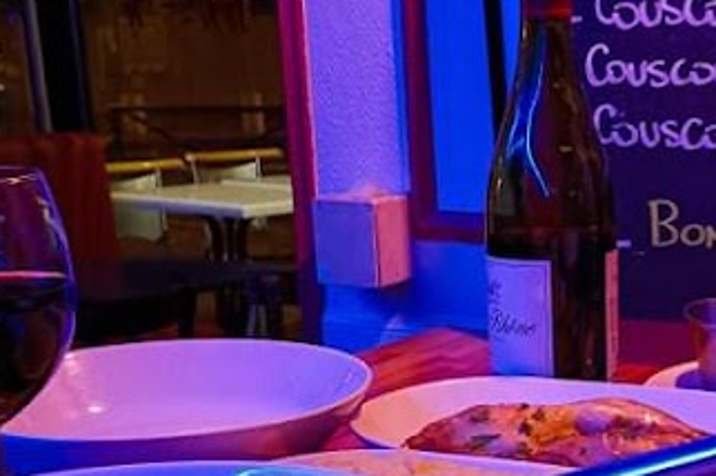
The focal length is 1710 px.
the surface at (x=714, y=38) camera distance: 124.9 cm.
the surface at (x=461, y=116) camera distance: 140.6 cm.
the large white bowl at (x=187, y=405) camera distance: 99.4 cm.
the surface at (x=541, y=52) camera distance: 109.1 cm.
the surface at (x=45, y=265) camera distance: 73.6 cm.
